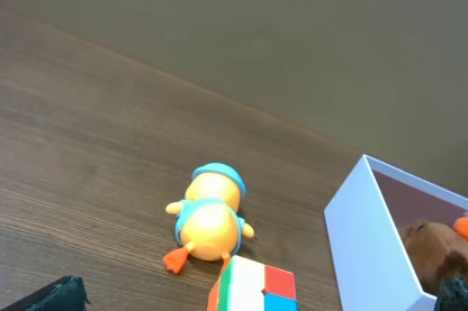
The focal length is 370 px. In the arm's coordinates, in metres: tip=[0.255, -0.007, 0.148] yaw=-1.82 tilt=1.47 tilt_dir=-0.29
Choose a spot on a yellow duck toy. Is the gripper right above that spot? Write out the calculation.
Yellow duck toy: at (210, 228)
Spot straight below the gripper: below the image
Gap right in the image ≈ 0.011 m
Gap up in the image ≈ 0.156 m
Image right, in the arm's axes = (cos(yaw), sin(yaw)) = (cos(-1.82), sin(-1.82)) = (-0.247, -0.969)
Image up, in the arm's axes = (-sin(yaw), cos(yaw)) = (0.969, -0.247)
Move = gap right × image right + gap up × image up = 0.011 × (-0.247, -0.969) + 0.156 × (0.969, -0.247) = (0.148, -0.049) m
Target = tip + move = (0.255, -0.007) + (0.148, -0.049) = (0.403, -0.056) m
Distance to move = √(0.148² + (-0.049)²) = 0.156 m
Lined up (within 0.02 m)? 0.156 ≥ 0.02, so no
